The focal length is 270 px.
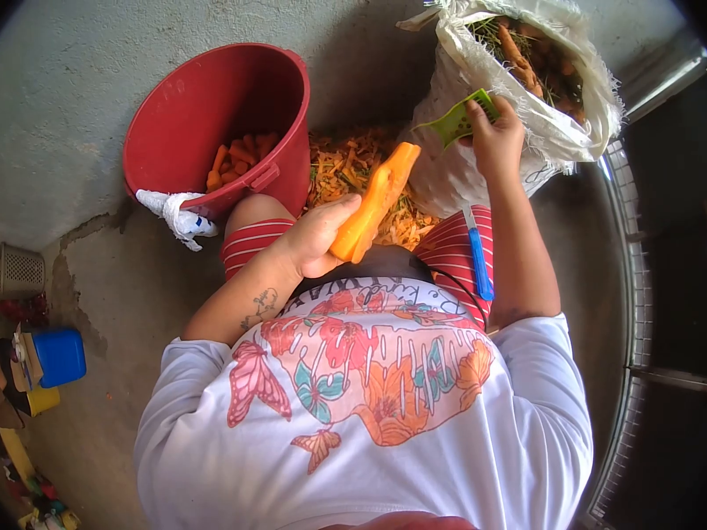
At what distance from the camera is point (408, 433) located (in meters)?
0.191

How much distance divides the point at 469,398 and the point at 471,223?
13.93 inches

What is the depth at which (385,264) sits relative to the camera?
0.401 metres

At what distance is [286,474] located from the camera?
0.519 feet

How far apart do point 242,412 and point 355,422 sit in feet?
0.329

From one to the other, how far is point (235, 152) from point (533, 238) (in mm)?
874

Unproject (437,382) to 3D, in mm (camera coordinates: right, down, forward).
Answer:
(76, 105, 220)

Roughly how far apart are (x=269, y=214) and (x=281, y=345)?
28.7cm

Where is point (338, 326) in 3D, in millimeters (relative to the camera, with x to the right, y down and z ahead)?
(-15, 60, 264)

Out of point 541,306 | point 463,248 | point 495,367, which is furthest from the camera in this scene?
point 463,248

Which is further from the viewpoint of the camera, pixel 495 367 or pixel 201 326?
pixel 201 326

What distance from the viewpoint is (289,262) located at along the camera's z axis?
30.6cm

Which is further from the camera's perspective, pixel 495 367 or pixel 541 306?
pixel 541 306

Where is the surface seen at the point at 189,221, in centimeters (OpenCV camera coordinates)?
(-32.6, -8.7, 46.4)

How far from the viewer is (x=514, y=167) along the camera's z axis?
273mm

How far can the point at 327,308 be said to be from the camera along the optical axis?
333 mm

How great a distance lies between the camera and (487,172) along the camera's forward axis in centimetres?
28.9

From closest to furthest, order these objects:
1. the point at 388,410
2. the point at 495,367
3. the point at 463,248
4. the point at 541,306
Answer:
the point at 388,410 < the point at 495,367 < the point at 541,306 < the point at 463,248

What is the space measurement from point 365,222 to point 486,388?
0.221 m

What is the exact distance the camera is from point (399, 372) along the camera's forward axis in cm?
23.3

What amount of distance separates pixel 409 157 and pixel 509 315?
0.253m

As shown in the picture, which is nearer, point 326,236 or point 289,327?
point 289,327

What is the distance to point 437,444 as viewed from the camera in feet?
0.575
